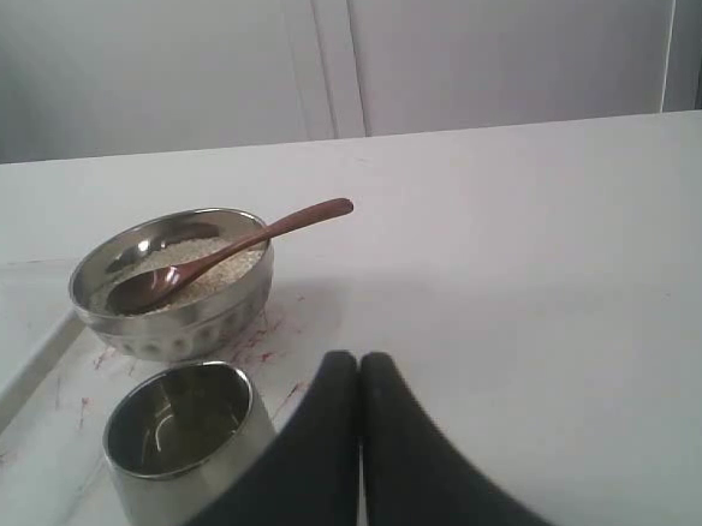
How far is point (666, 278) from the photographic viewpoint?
421mm

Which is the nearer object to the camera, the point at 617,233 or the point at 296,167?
the point at 617,233

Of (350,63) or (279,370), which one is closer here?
(279,370)

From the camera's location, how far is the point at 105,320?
0.371 meters

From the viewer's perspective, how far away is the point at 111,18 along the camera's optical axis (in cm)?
111.4

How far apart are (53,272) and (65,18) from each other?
782 mm

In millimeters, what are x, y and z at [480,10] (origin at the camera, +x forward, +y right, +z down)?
(1047, 231, -453)

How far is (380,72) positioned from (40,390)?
89.8 cm

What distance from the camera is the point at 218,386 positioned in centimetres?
29.2

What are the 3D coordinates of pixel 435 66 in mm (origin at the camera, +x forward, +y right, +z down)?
(1117, 162, -375)

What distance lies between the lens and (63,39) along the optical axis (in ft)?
3.748

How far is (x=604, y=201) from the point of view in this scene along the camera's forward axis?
52.3cm

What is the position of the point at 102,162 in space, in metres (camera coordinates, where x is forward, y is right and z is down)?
(0.818, -0.342, -0.139)

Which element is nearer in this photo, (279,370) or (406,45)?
(279,370)

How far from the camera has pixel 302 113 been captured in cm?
119.4

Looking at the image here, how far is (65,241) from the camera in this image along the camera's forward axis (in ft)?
2.014

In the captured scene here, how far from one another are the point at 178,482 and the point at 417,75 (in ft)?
3.330

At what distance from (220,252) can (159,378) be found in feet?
0.493

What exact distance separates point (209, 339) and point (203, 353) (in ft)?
0.044

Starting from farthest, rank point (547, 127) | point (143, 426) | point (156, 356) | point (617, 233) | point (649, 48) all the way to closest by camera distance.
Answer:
point (649, 48)
point (547, 127)
point (617, 233)
point (156, 356)
point (143, 426)

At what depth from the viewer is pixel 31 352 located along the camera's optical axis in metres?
0.445

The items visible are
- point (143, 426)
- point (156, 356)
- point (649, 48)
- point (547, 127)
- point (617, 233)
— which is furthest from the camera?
point (649, 48)

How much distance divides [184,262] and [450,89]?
83.0cm
